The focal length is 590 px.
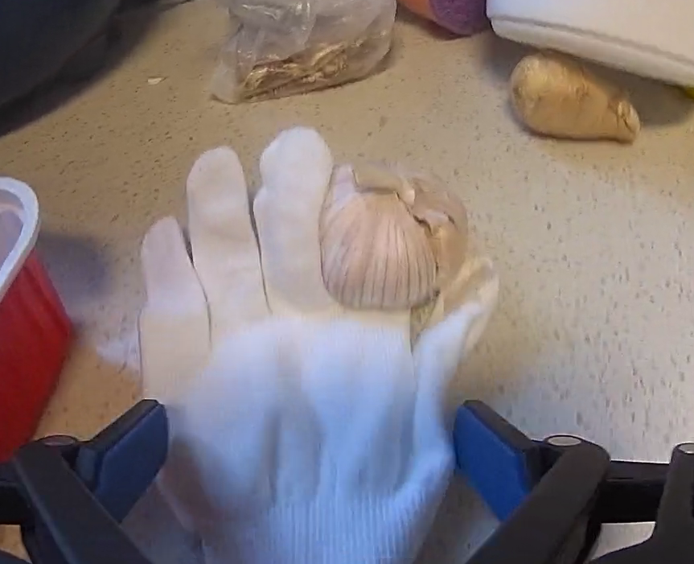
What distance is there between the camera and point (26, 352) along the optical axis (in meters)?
0.165

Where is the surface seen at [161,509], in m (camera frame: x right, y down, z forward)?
(-0.046, 0.058, 0.139)

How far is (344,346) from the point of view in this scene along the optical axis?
0.144 metres

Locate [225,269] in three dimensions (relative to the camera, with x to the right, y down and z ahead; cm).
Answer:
(-3.2, -0.3, 15.9)

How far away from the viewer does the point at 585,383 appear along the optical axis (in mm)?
175

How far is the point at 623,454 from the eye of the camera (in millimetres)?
159

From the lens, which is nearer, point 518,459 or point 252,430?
point 518,459

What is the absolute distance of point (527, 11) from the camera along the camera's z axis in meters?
0.217

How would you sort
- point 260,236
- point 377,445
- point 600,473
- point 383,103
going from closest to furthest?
1. point 600,473
2. point 377,445
3. point 260,236
4. point 383,103

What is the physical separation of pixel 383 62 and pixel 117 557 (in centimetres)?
28.5

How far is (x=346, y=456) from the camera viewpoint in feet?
0.439

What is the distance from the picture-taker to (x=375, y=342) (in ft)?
0.478

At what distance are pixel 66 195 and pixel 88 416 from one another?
0.388ft

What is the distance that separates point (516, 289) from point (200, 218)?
0.108 metres

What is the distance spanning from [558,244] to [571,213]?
0.018 m

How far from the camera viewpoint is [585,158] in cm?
24.2

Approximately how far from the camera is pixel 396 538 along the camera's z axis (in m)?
0.122

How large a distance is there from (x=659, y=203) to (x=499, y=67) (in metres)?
0.116

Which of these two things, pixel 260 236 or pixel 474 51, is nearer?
pixel 260 236

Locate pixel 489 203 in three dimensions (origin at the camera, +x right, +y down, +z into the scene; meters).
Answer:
(0.055, -0.030, 0.228)

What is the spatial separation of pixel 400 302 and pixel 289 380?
40mm

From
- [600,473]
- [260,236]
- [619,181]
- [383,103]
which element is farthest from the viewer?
[383,103]

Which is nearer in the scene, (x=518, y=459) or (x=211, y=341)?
(x=518, y=459)
